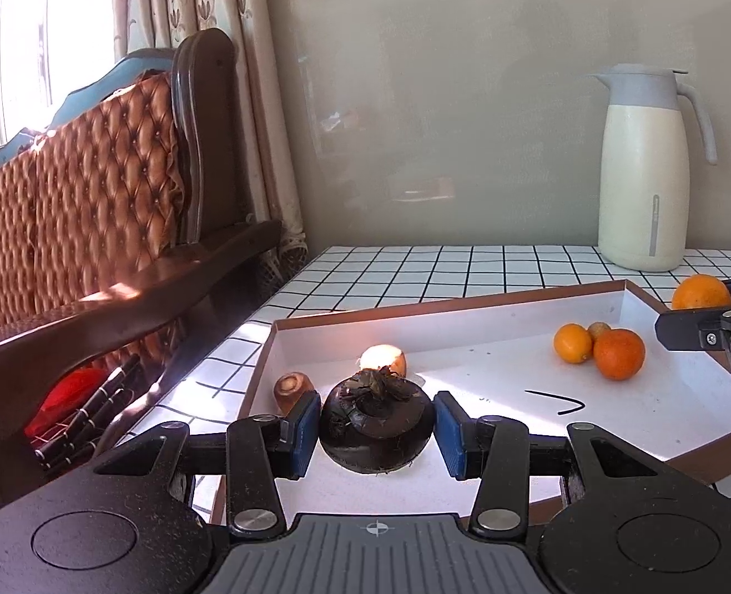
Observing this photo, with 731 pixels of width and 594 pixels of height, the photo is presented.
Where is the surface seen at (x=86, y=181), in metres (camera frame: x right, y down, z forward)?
(-0.503, -0.208, 0.604)

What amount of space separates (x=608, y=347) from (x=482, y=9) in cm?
53.1

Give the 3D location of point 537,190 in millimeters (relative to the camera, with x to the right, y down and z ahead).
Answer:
(266, -166, 593)

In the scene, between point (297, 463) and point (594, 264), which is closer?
point (297, 463)

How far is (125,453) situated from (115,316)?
0.34 m

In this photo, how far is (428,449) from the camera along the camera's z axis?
252 millimetres

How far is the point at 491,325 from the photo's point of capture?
0.35 meters

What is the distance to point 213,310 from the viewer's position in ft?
1.81

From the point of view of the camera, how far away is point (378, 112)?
24.51 inches

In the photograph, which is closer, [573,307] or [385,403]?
[385,403]

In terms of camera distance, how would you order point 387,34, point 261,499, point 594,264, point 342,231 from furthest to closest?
point 342,231, point 387,34, point 594,264, point 261,499

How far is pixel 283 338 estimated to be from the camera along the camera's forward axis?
352 millimetres

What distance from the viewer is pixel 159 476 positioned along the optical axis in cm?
7.0

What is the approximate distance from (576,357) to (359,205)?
1.577ft

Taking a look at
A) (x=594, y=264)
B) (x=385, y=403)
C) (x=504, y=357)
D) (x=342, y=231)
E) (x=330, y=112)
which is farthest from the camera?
(x=342, y=231)

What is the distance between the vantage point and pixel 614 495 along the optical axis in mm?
59

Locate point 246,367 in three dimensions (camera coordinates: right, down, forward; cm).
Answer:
(-11.2, 6.6, 37.7)

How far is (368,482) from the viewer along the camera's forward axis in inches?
9.23

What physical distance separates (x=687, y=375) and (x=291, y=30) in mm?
735

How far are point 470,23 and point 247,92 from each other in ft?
1.23

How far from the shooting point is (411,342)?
356 mm

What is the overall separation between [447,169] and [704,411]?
51.0cm

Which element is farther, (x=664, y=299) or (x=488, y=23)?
(x=488, y=23)
